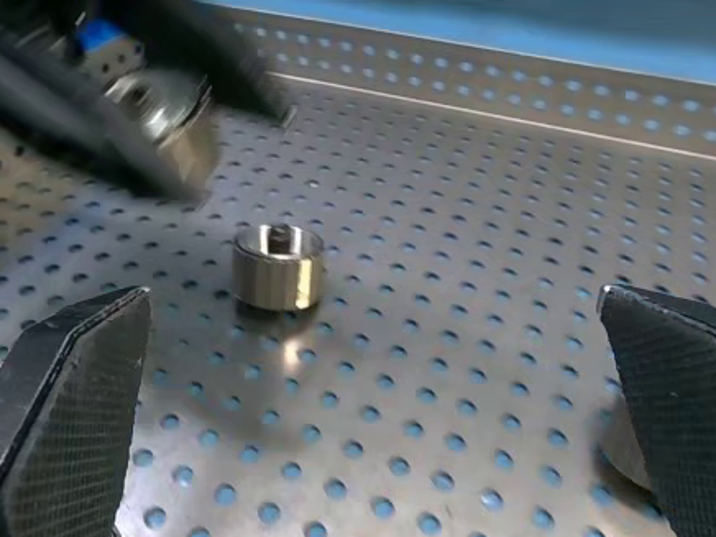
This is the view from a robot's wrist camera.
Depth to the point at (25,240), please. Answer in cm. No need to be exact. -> 28 centimetres
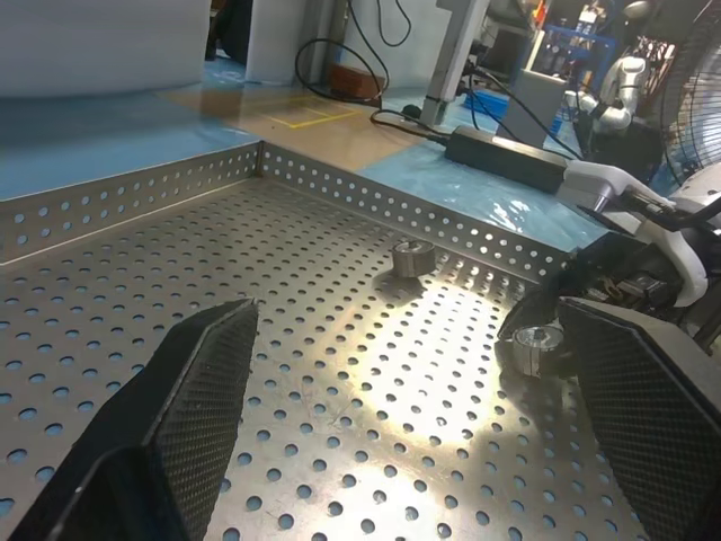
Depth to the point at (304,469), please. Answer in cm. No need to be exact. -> 20 centimetres
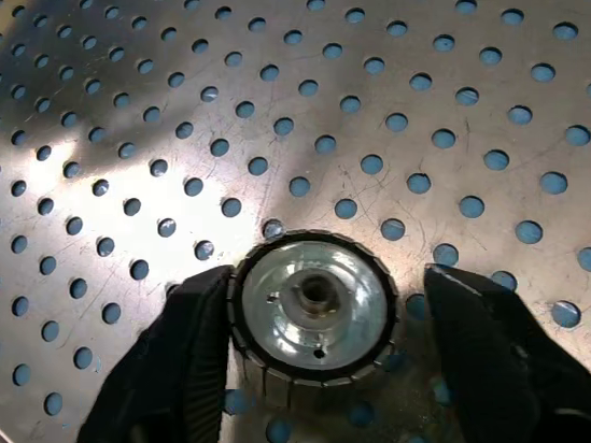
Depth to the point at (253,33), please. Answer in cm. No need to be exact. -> 15 centimetres
